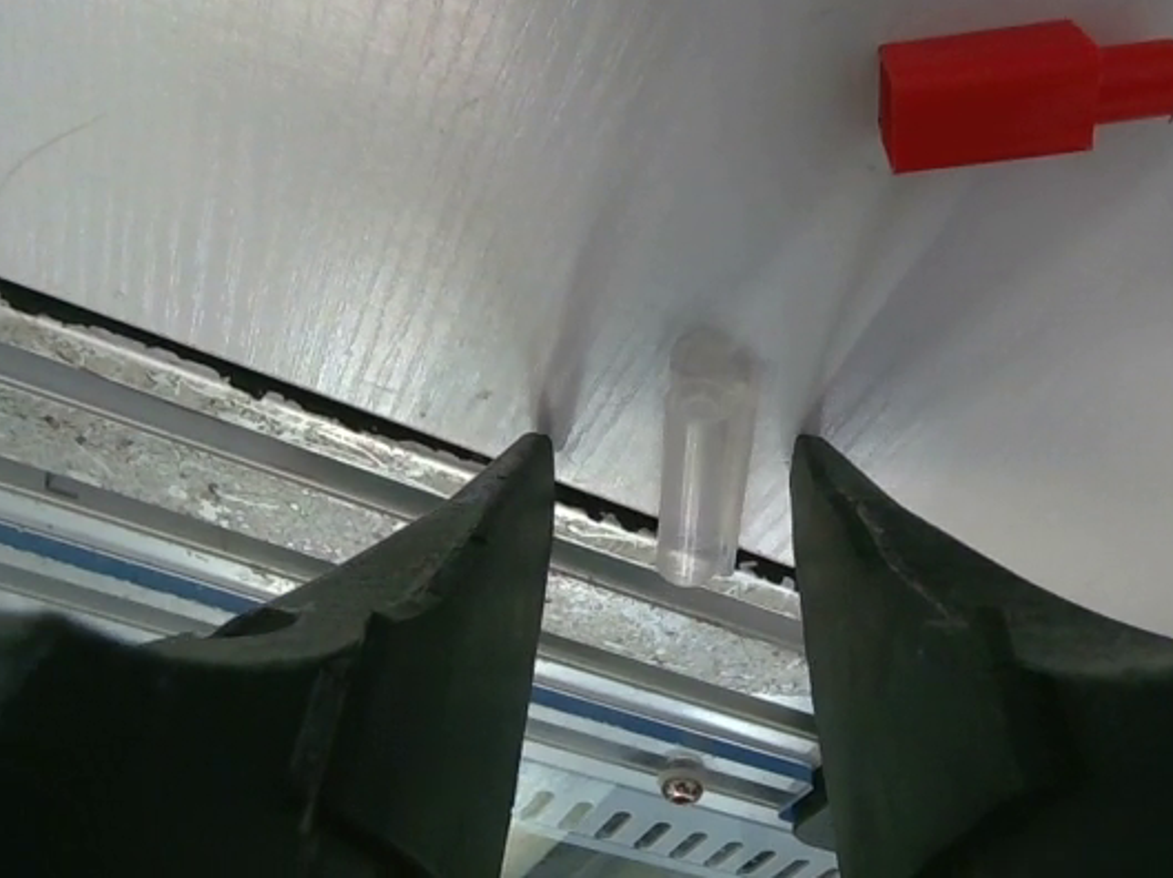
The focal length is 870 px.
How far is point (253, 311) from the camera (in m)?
0.135
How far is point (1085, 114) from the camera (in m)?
0.100
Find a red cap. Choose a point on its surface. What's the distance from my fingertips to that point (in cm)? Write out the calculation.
Where the fingertips would meet: pixel (670, 444), depth ≈ 14.9 cm
Red cap: pixel (1007, 92), depth ≈ 9.9 cm
Forward = object depth − fingertip depth = 9.9 − 14.9 = -5.0 cm
Right of the fingertips ≈ 4.0 cm
Down from the fingertips ≈ -4.6 cm
Straight-line distance = √(forward² + right² + down²) = √((-5.0)² + 4.0² + (-4.6)²) = 7.9 cm
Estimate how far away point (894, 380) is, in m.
0.138
